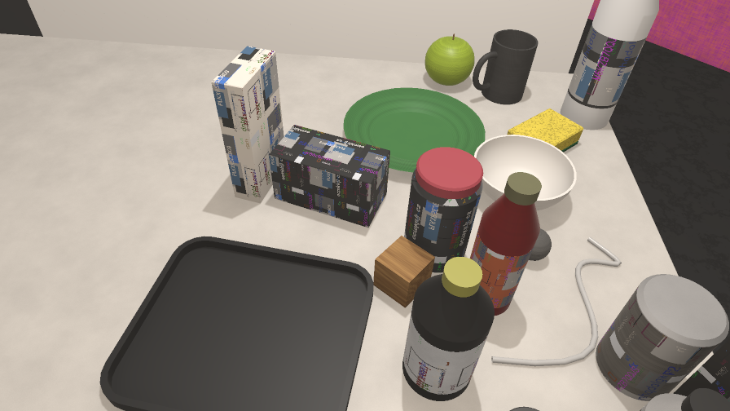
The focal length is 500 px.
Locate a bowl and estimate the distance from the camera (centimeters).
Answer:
(529, 160), 71.0 centimeters

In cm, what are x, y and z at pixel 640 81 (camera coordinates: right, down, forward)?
(125.7, -56.6, 229.8)

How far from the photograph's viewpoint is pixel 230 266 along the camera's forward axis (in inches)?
22.90

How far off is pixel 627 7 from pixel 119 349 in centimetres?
73.4

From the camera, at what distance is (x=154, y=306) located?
54.0cm

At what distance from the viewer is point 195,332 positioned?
0.52m

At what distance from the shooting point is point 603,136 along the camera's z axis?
78.9 centimetres

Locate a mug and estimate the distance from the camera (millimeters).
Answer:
[506,66], 796 millimeters

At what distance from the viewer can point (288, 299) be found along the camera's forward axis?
552 millimetres

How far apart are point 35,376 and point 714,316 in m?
0.62

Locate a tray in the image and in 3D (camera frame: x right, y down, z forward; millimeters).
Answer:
(243,333), at (-126, 132, 521)

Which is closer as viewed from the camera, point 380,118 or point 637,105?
point 380,118

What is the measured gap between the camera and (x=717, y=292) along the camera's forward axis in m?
1.47

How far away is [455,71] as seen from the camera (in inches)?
32.67

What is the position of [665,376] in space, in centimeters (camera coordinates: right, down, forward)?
(26.7, 15.2, 44.7)

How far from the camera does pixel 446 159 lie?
525mm

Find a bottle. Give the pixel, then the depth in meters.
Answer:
(507, 238), 0.464 meters

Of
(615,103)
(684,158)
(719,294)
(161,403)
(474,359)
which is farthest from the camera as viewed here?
(684,158)

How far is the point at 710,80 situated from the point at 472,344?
8.307 ft

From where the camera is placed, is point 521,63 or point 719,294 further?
point 719,294

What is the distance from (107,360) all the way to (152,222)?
19.6 cm
